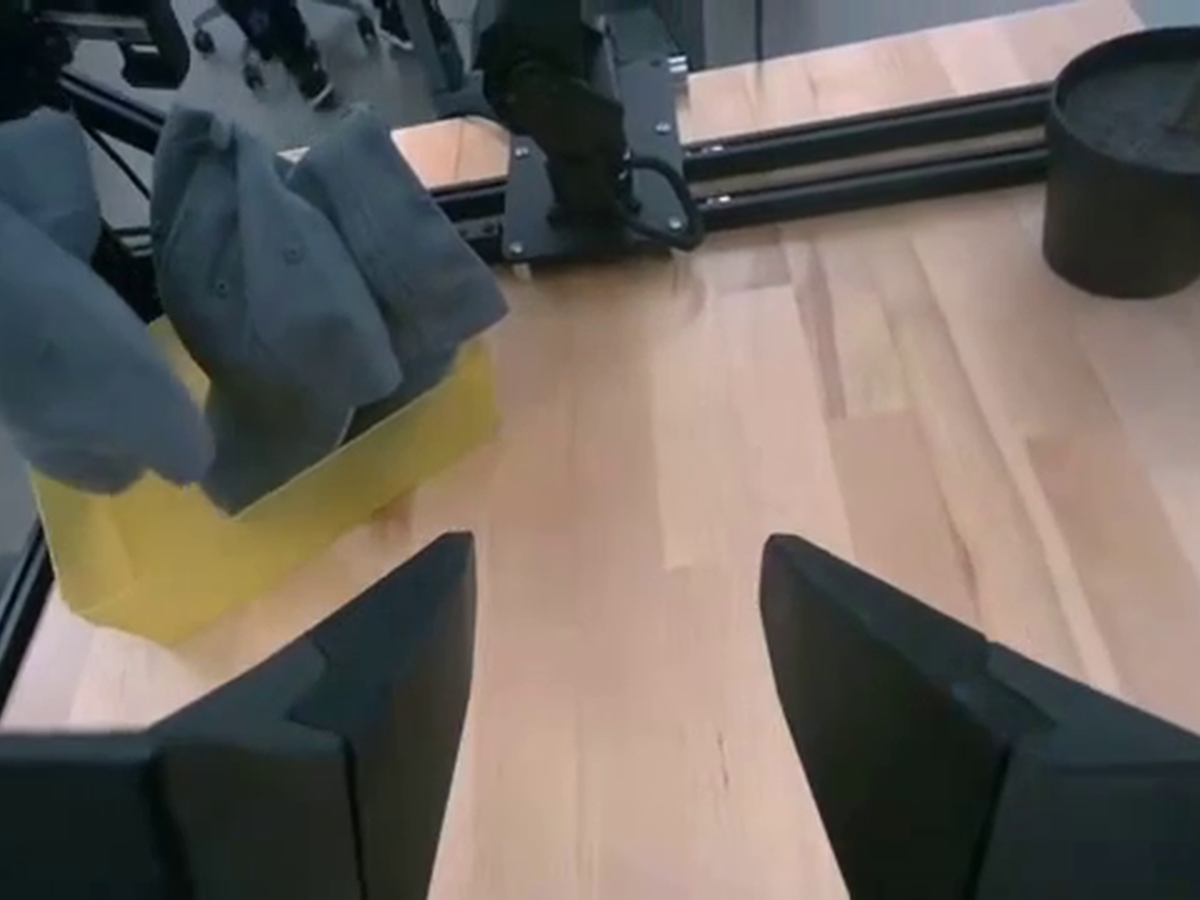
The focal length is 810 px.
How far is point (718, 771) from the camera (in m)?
0.357
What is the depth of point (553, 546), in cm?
44.3
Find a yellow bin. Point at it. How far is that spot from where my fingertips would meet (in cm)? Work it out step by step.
Where the fingertips would meet: at (626, 583), depth ≈ 10.9 cm
Yellow bin: at (251, 513), depth ≈ 42.1 cm
Ahead = object depth − fingertip depth = 42.1 − 10.9 = 31.2 cm
Right of the fingertips ≈ -16.5 cm
Down from the fingertips ≈ 1.7 cm
Distance = √(ahead² + right² + down²) = √(31.2² + (-16.5)² + 1.7²) = 35.3 cm
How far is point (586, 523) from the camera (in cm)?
44.6
